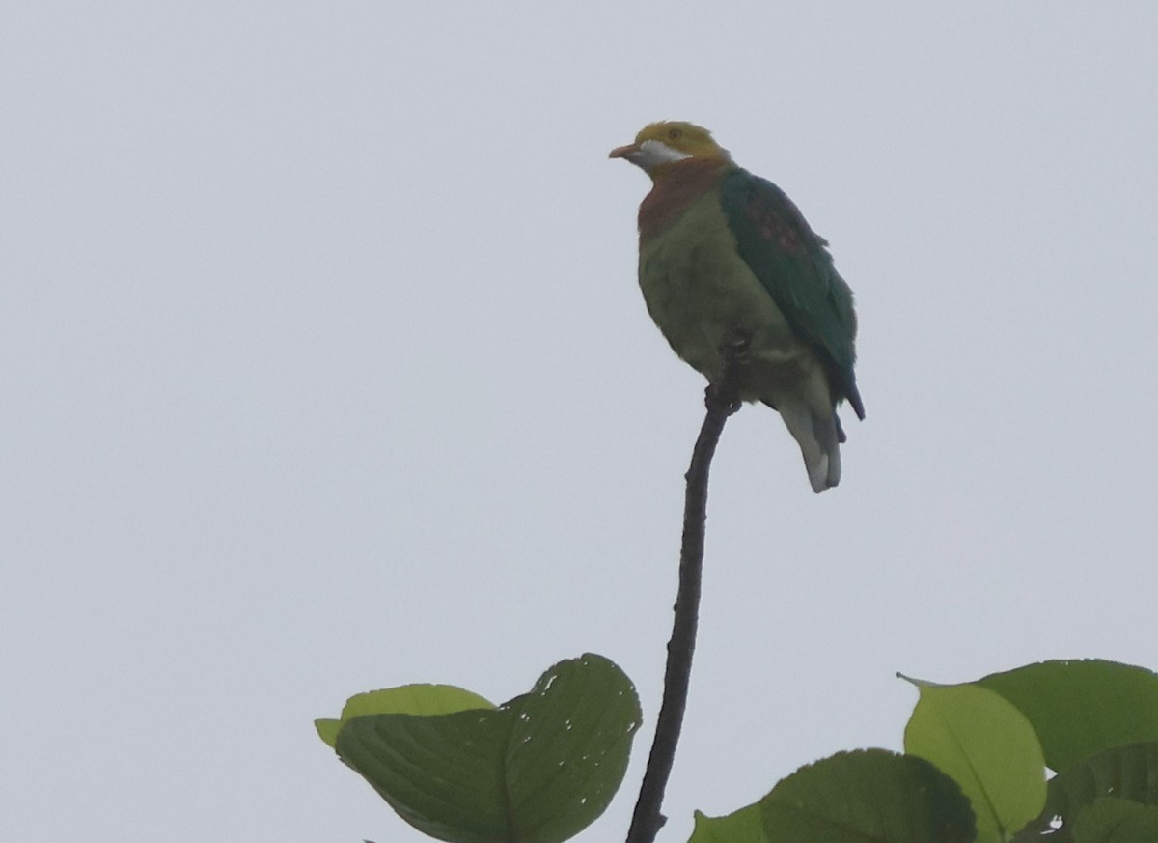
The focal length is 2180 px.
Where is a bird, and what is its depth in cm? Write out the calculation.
Position in the image: (745, 287)
Edge pixels: (650, 124), (839, 482)
Size in the image = sqrt((839 - 650)^2 + (482 - 124)^2) = 405 px
Physical size: about 19.5 cm
Distance from the camera = focal length * physical size / size in the image = 2180 * 19.5 / 405 = 105.0 cm
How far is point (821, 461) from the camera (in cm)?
106.5
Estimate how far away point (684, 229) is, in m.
1.049
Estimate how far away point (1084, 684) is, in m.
0.561
